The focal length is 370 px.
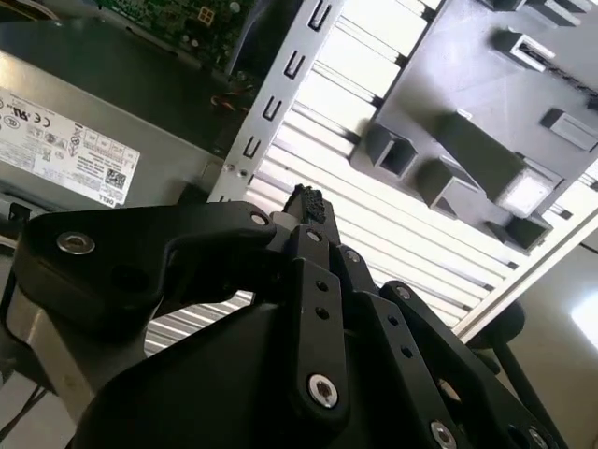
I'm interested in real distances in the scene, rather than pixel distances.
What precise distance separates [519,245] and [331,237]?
0.33m

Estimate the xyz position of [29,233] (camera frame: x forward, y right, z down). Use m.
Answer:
(0.067, -0.049, 0.002)

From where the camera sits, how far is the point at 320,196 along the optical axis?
0.16 metres

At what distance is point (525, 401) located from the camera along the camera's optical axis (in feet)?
4.54

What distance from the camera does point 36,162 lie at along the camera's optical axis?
0.21 meters

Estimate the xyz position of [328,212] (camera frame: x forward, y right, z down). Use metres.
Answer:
(0.148, 0.012, -0.004)

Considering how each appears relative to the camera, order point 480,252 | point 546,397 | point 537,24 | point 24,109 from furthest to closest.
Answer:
point 546,397
point 480,252
point 537,24
point 24,109

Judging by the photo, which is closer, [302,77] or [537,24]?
[302,77]

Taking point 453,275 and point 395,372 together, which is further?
point 453,275

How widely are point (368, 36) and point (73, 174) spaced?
249 mm

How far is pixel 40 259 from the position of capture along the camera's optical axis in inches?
2.50

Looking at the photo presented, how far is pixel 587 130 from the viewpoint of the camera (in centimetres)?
33.5

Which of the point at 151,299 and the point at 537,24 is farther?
the point at 537,24

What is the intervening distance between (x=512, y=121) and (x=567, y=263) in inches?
55.90

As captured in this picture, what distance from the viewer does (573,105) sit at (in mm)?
331

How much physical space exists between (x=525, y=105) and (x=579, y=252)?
141.1cm

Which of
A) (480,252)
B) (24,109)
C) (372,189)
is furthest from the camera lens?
(480,252)

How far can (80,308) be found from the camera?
0.06 m

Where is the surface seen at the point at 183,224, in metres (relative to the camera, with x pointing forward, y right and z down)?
(0.091, -0.028, 0.000)

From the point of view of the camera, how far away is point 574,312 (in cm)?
158.8

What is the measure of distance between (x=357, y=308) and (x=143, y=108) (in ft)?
0.56

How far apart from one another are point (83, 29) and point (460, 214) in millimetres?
373

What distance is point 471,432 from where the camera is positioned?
0.08 meters
